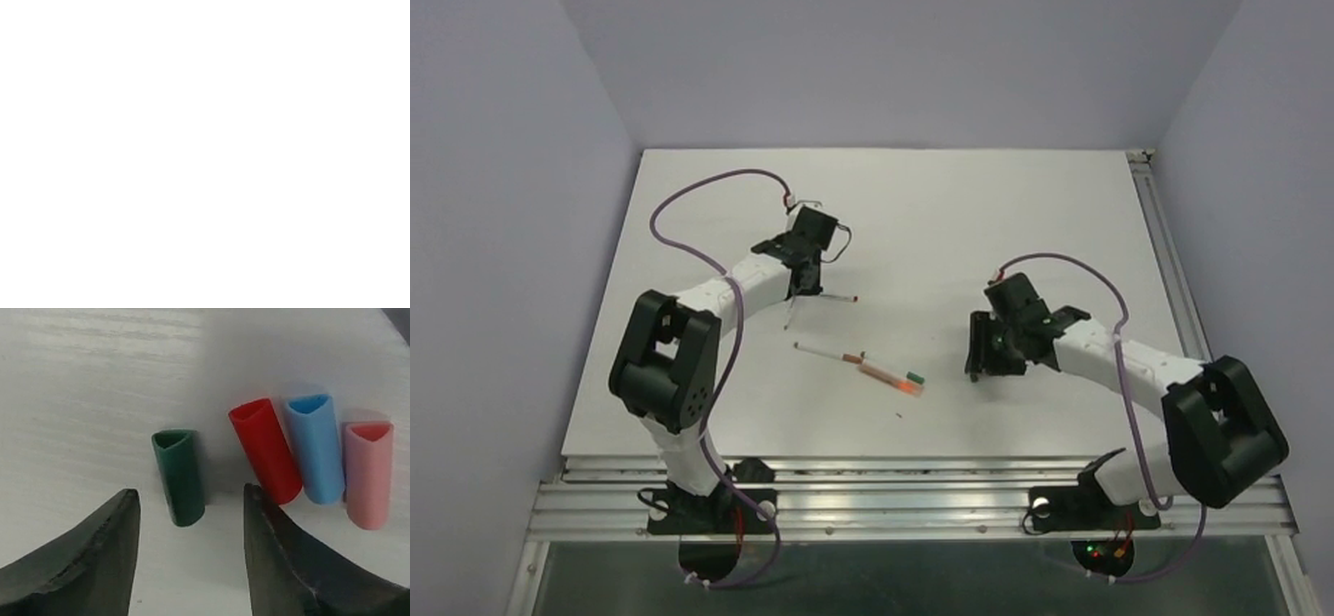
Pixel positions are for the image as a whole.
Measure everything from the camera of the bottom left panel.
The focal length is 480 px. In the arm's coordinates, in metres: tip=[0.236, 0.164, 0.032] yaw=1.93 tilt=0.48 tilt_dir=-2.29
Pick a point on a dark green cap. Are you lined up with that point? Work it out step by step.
Dark green cap: at (179, 475)
Going straight down, the gripper lands at: (193, 492)
Error right in the image ≈ -0.004 m
Error up in the image ≈ 0.007 m
Image right, in the arm's axes = (cos(yaw), sin(yaw)) = (cos(1.93), sin(1.93)) = (-0.352, 0.936)
Image up, in the arm's axes = (-sin(yaw), cos(yaw)) = (-0.936, -0.352)
Move = error right × image right + error up × image up = -0.004 × (-0.352, 0.936) + 0.007 × (-0.936, -0.352) = (-0.005, -0.006) m
Target = tip + move = (0.236, 0.164) + (-0.005, -0.006) = (0.231, 0.158) m
Length of the move = √((-0.005)² + (-0.006)²) = 0.008 m
Lined up (within 0.02 m)? 0.008 < 0.02, so yes
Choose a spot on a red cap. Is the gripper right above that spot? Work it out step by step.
Red cap: at (264, 451)
Going straight down, the gripper lands at: (193, 492)
Error right in the image ≈ 0.023 m
Error up in the image ≈ 0.018 m
Image right, in the arm's axes = (cos(yaw), sin(yaw)) = (cos(1.93), sin(1.93)) = (-0.352, 0.936)
Image up, in the arm's axes = (-sin(yaw), cos(yaw)) = (-0.936, -0.352)
Move = error right × image right + error up × image up = 0.023 × (-0.352, 0.936) + 0.018 × (-0.936, -0.352) = (-0.025, 0.015) m
Target = tip + move = (0.236, 0.164) + (-0.025, 0.015) = (0.211, 0.179) m
Length of the move = √((-0.025)² + 0.015²) = 0.029 m
Lined up (within 0.02 m)? 0.029 ≥ 0.02, so no
